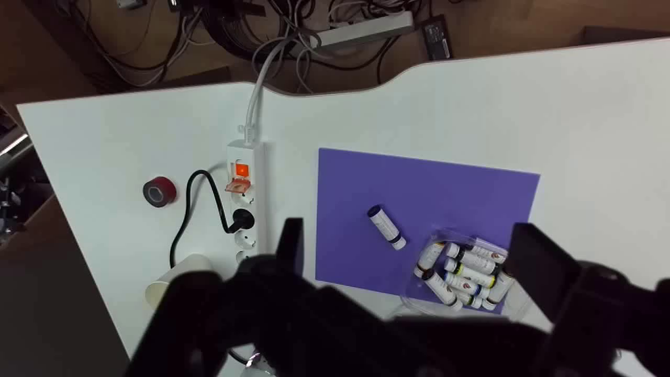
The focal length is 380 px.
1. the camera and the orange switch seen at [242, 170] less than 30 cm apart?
nope
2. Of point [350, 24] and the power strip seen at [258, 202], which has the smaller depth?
the power strip seen at [258, 202]
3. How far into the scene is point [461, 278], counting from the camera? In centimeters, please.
61.5 cm
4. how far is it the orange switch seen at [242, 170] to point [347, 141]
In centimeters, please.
17.5 cm
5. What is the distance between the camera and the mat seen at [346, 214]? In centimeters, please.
64.2 cm
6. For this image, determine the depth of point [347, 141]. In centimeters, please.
59.0 cm
